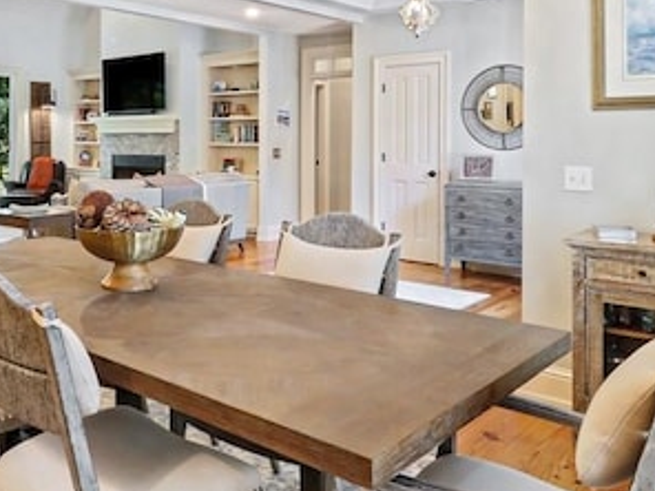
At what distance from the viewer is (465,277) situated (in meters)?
6.48

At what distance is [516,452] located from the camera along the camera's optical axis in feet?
9.86

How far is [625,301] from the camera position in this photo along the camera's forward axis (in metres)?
2.90

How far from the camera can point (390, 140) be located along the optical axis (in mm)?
7124

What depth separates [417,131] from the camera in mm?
6981

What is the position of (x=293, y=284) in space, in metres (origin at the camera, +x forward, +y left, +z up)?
(2.17, 0.12, -0.12)

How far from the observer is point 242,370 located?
1406mm

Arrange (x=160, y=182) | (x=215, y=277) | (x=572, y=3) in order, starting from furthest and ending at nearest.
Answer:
(x=160, y=182), (x=572, y=3), (x=215, y=277)

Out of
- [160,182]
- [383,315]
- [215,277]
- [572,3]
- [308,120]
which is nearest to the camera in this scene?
[383,315]

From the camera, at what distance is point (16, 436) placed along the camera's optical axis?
2327 millimetres

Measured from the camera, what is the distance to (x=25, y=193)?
8583 mm

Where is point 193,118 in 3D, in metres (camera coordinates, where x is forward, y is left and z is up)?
(8.81, 1.81, 1.72)

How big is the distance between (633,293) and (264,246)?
522 centimetres

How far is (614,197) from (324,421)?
241cm

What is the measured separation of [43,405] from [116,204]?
0.81m

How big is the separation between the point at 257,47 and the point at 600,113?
18.9 ft

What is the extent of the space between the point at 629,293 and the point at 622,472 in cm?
175

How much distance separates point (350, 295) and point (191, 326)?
1.87 ft

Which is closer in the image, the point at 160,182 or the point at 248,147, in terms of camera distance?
the point at 160,182

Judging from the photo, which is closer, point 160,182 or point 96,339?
point 96,339

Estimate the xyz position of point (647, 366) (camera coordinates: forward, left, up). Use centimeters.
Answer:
(131, -52, -19)

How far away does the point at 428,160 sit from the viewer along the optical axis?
6.96 m

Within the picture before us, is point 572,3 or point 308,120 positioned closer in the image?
point 572,3
